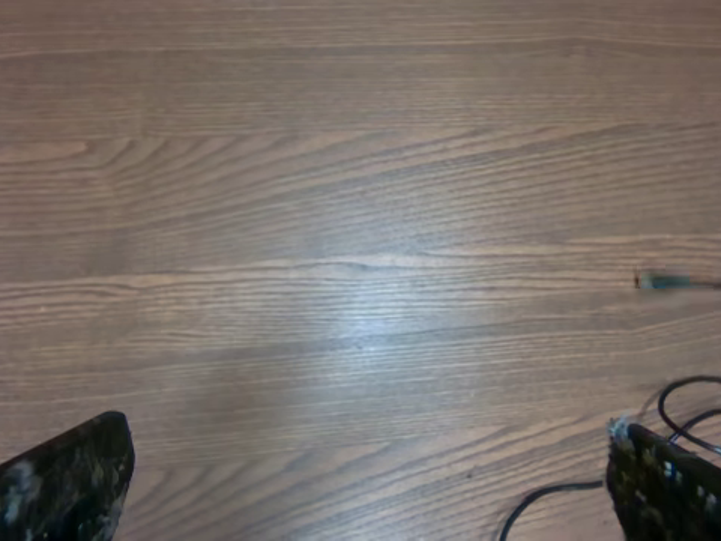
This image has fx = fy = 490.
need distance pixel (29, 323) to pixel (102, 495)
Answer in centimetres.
39.0 centimetres.

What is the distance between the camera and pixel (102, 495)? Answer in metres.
0.087 metres.

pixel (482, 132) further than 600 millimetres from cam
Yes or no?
No.

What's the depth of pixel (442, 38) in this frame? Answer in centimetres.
49.7 centimetres.

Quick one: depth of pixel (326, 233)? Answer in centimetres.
44.5 centimetres.

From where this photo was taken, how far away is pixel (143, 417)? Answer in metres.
0.400 metres.

